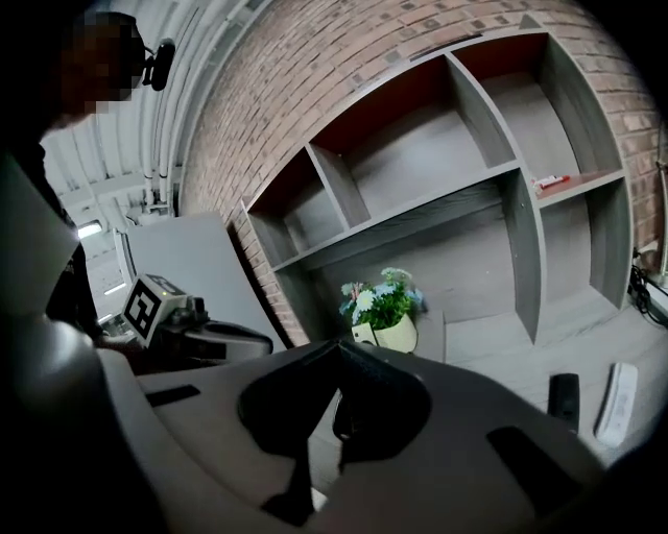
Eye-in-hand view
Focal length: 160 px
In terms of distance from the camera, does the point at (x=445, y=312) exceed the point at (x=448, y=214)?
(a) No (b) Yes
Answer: (b)
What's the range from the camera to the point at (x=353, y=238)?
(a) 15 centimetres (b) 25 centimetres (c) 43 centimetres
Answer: (c)
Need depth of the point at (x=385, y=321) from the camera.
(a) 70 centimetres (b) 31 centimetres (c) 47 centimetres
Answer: (b)
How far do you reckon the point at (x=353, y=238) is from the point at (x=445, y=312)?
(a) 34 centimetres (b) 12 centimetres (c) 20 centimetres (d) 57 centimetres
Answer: (a)
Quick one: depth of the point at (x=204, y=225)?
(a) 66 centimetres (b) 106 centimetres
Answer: (a)
